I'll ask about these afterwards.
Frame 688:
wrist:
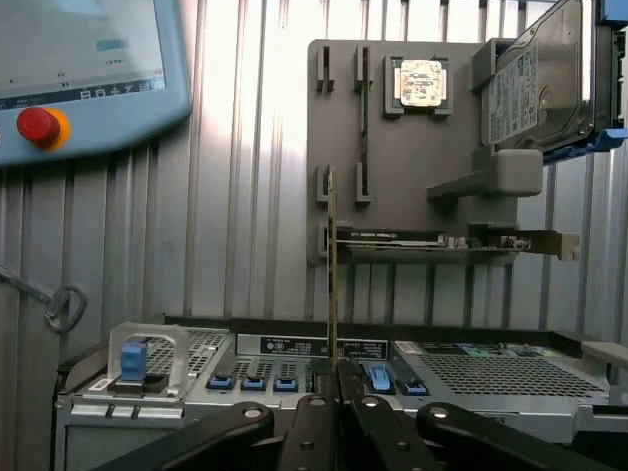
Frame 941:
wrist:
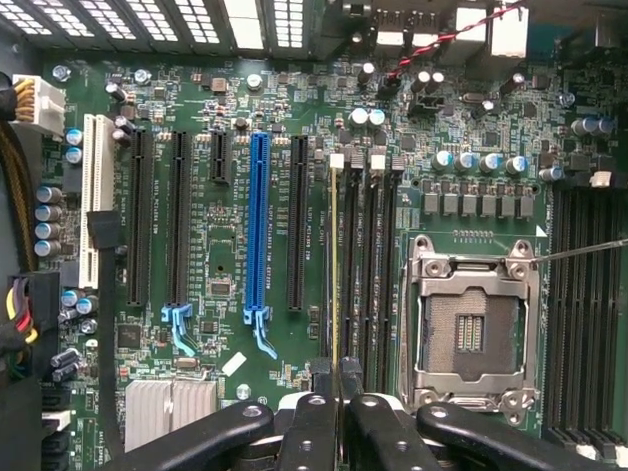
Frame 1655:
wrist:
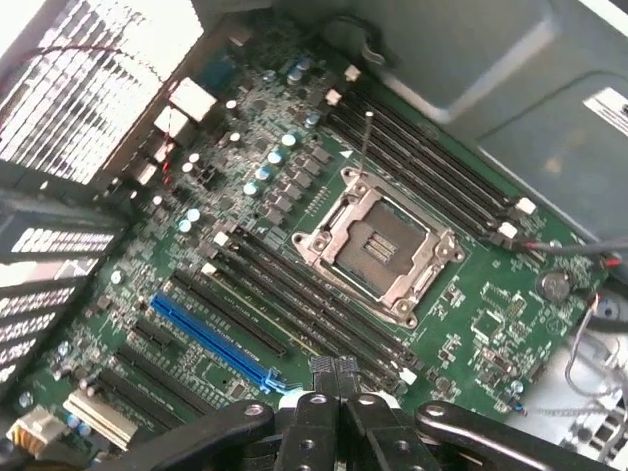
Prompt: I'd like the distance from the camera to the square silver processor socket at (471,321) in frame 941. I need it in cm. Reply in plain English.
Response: Estimated at 21.1 cm.

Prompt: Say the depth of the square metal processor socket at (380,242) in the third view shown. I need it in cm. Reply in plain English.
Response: Somewhere near 26.8 cm.

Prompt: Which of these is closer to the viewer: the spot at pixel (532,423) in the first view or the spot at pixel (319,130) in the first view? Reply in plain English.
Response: Should be the spot at pixel (532,423) in the first view.

